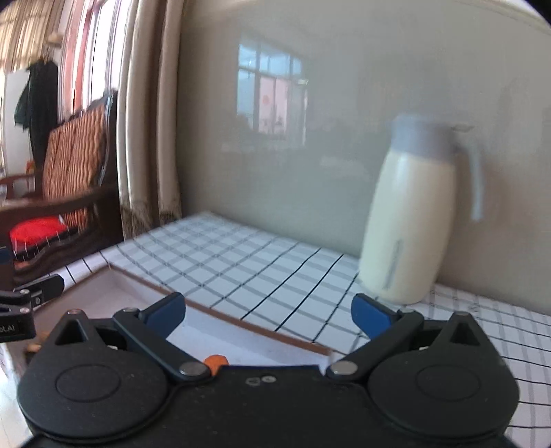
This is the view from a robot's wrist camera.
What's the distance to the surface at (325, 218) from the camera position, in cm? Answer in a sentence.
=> I'd estimate 51 centimetres.
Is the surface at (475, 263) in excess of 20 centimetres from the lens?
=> yes
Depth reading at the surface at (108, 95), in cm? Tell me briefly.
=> Somewhere near 72 centimetres.
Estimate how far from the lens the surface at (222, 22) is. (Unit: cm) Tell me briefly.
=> Maybe 48 centimetres.
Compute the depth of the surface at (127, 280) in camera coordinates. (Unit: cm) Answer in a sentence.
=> That's 32 centimetres.
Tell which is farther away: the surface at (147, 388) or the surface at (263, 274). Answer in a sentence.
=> The surface at (263, 274) is further.
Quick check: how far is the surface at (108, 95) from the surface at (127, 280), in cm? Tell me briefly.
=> Roughly 83 centimetres.
